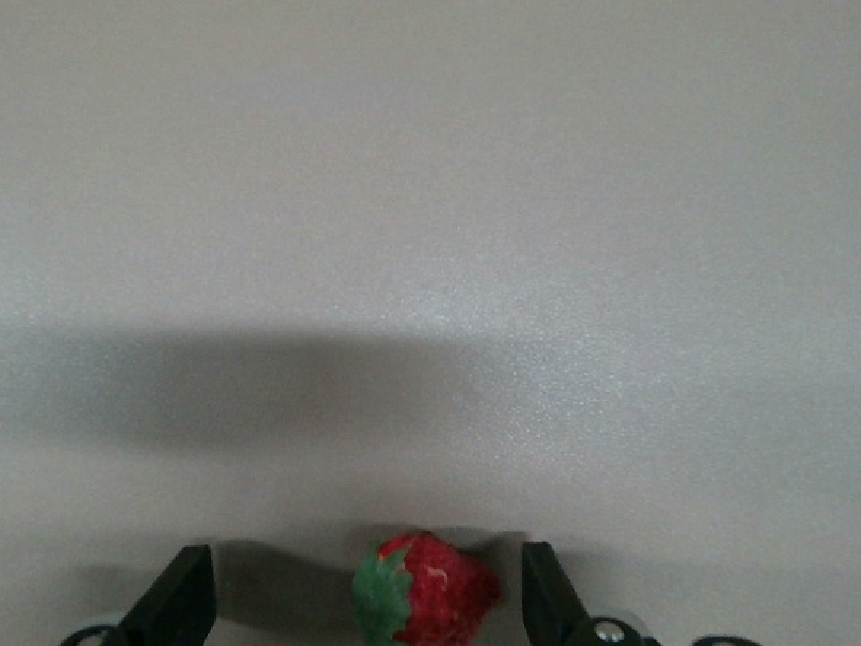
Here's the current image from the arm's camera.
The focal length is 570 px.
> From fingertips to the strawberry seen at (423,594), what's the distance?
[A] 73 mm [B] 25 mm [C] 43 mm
C
